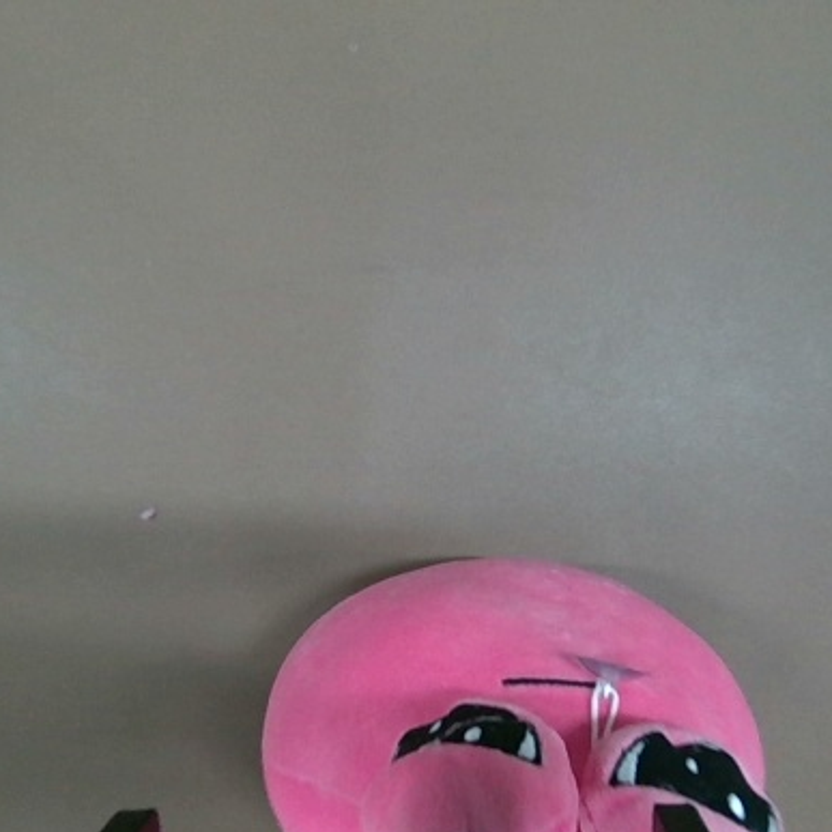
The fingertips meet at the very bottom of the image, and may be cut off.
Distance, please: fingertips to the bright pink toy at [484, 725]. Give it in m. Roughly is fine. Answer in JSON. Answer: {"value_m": 0.06}
